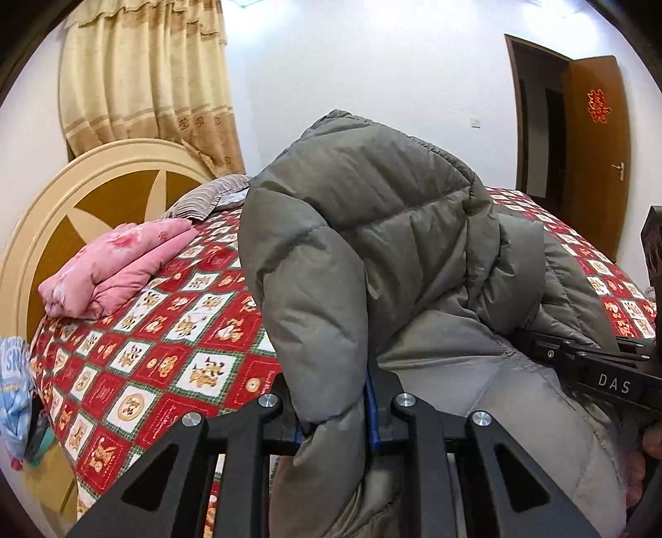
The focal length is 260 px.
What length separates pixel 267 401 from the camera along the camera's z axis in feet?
0.254

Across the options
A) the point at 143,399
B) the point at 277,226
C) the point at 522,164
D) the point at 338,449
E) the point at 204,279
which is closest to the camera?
the point at 338,449

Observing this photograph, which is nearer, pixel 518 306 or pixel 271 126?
pixel 518 306

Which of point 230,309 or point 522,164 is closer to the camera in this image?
point 230,309

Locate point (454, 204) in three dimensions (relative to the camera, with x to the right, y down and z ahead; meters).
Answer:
(0.073, -0.049, 0.136)

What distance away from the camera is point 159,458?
0.045 meters

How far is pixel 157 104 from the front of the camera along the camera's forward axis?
921mm

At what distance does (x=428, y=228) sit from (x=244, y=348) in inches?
12.40

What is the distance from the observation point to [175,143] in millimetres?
1150

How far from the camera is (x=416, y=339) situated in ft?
0.424

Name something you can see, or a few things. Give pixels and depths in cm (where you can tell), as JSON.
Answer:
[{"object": "round headboard", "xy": [83, 195]}, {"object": "bed", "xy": [166, 344], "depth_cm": 36.5}, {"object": "brown door", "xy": [596, 153]}, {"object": "bulky grey puffer jacket", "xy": [372, 232], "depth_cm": 11.5}, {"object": "folded pink quilt", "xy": [120, 265], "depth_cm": 51.6}]

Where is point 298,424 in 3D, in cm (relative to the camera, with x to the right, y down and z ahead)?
(-1.1, 4.5, 7.3)

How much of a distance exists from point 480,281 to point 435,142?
2292 mm

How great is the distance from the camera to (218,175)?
5.079 ft

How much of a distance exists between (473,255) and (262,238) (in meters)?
0.120

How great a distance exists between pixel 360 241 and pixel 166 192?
1.529m

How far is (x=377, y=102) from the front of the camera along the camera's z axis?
5.870 ft

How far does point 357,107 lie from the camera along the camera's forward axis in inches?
72.96
